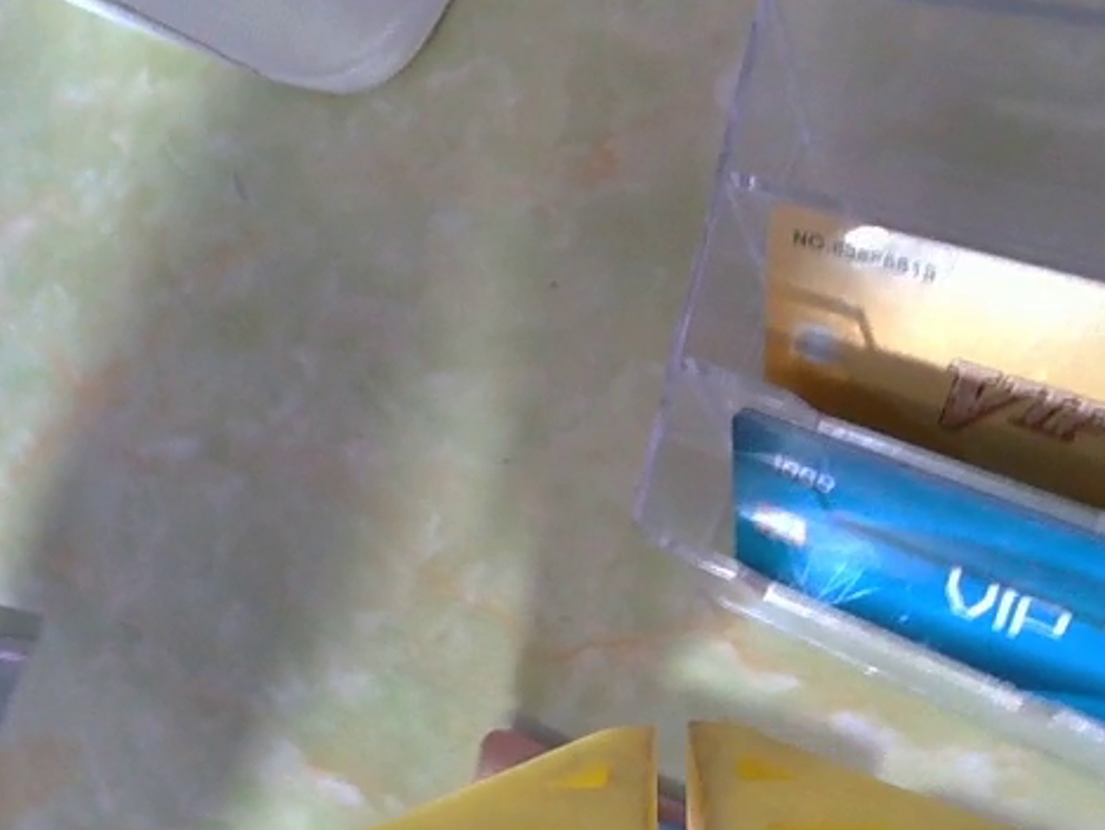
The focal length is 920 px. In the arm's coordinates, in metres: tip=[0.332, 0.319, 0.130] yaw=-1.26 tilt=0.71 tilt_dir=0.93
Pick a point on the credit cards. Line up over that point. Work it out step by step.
Credit cards: at (993, 593)
Spot straight below the gripper: (896, 643)
Gap right in the picture: about 0.021 m
Gap up in the picture: about 0.012 m
Picture right, in the arm's axes = (cos(yaw), sin(yaw)) = (cos(-1.26), sin(-1.26)) = (0.306, -0.952)
Picture up, in the arm's axes = (-sin(yaw), cos(yaw)) = (0.952, 0.306)
Move = gap right * picture right + gap up * picture up = 0.021 * (0.306, -0.952) + 0.012 * (0.952, 0.306) = (0.018, -0.016) m
Goal = tip + move = (0.332, 0.319) + (0.018, -0.016) = (0.350, 0.303) m
Distance to move = sqrt(0.018^2 + (-0.016)^2) = 0.024 m
Lined up before the move (within 0.02 m)? 0.024 >= 0.02, so no
